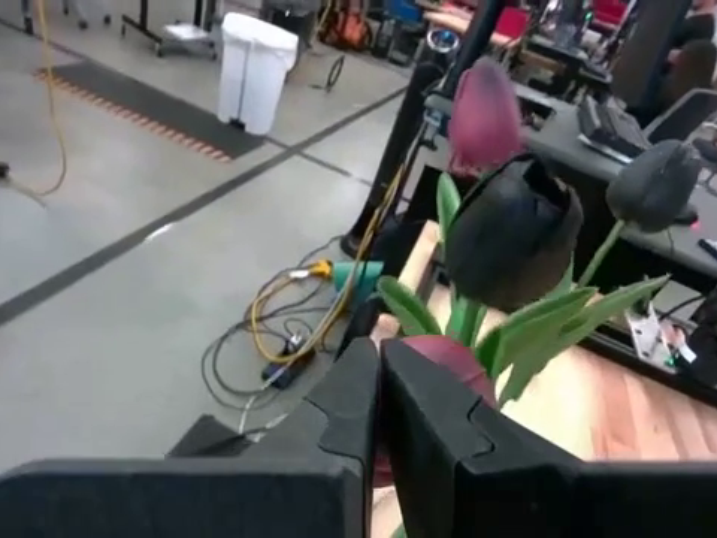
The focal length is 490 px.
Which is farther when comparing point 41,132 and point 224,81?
point 224,81

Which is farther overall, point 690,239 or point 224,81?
point 224,81

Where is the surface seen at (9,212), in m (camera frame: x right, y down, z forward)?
(-1.344, -0.216, 1.787)

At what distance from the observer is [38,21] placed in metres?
3.601

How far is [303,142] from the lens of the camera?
10.565 feet

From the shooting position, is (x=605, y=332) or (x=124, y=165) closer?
(x=605, y=332)

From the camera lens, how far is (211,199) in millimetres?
2309

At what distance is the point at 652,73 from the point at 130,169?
217.3cm

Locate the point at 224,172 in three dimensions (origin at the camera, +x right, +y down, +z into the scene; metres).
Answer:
(-0.721, -0.518, 2.573)

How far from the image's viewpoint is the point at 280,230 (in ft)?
7.431

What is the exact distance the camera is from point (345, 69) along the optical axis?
5.092m

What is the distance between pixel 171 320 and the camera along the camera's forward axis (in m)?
1.599

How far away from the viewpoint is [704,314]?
0.608 m

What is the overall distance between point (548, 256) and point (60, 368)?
60.19 inches

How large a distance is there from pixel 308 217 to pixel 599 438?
204.7 cm

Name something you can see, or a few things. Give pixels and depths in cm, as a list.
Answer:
- dark tulips (510, 232): 10.9 cm

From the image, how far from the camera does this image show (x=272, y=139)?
10.170ft

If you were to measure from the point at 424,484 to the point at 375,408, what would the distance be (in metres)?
0.013
